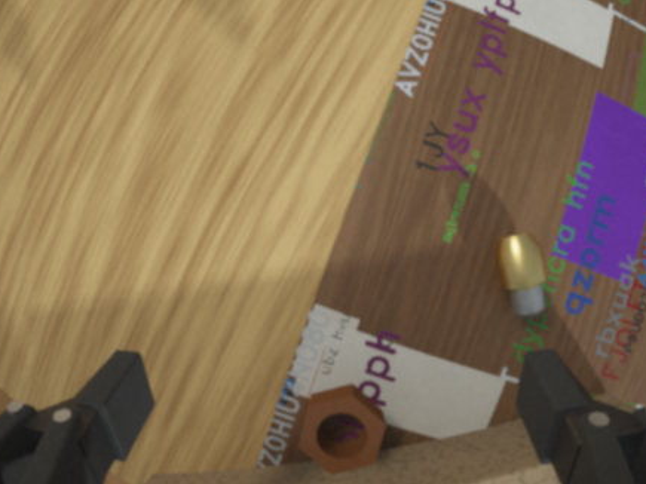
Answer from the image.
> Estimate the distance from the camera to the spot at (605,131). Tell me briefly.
It's 19.2 cm away.
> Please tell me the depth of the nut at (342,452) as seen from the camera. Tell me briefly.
About 18.8 cm.
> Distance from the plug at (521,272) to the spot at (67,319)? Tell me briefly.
I'd say 20.5 cm.
